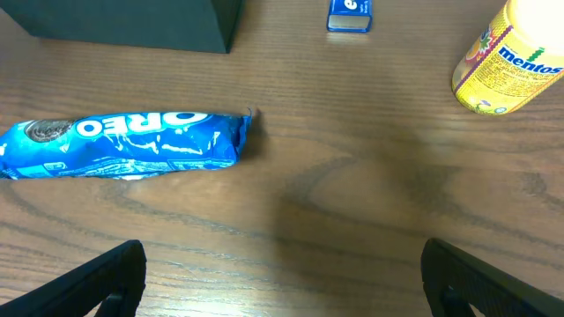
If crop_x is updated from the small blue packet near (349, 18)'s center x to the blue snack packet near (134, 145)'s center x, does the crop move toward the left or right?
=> left
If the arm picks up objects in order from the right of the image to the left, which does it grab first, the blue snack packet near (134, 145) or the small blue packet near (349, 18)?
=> the small blue packet
